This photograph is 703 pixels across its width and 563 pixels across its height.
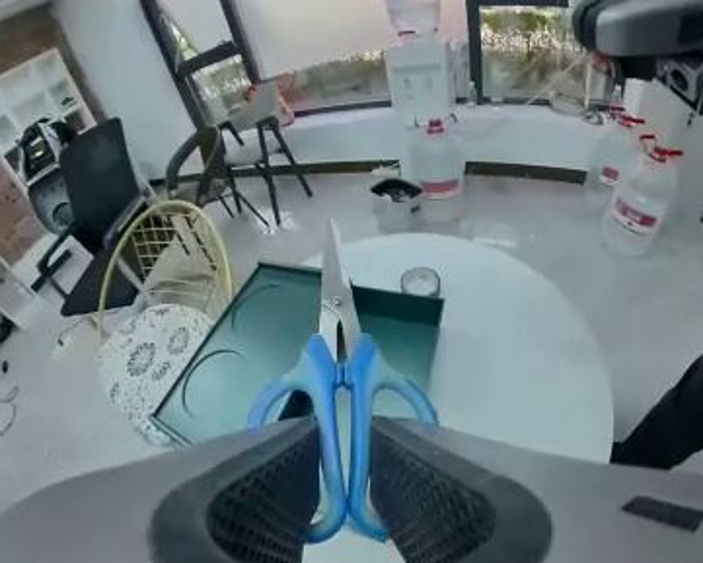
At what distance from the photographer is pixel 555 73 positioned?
60.08 inches

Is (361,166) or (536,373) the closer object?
(536,373)

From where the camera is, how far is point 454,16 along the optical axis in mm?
1515

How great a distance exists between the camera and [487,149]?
71.55 inches

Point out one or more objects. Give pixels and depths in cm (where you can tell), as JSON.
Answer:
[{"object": "scissors", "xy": [341, 396]}, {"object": "round white table", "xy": [526, 369], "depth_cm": 33.8}, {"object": "box", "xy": [230, 369]}]

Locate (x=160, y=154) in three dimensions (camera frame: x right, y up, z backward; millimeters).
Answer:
(-2267, 1515, -2942)

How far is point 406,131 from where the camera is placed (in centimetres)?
146.8

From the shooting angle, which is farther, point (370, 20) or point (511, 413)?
point (370, 20)

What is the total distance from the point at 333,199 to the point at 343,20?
1435 mm

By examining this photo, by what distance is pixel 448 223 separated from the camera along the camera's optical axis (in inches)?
65.73

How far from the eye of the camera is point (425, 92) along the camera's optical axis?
1.42 metres

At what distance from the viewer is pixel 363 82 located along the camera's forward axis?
2.15m

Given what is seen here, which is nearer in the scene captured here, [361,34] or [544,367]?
[544,367]

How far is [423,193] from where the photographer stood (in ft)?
5.08

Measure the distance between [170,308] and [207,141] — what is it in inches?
55.21

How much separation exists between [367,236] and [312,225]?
410 millimetres

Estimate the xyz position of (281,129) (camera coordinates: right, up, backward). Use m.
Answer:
(-0.604, 1.328, -2.337)

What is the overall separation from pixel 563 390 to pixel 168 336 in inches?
34.63
